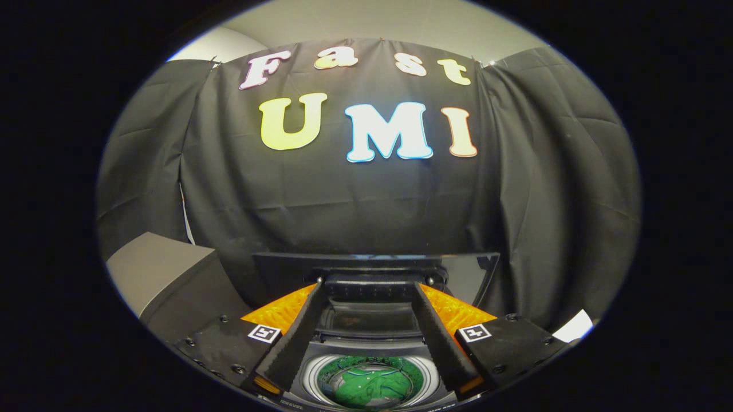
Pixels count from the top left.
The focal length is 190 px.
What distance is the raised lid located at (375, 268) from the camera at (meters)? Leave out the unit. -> 0.203
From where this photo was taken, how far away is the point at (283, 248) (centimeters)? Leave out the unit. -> 80.1
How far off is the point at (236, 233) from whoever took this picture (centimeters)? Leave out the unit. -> 74.4
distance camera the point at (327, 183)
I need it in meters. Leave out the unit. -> 0.759
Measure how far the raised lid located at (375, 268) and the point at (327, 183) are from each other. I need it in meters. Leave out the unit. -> 0.625
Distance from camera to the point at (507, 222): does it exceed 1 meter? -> No.
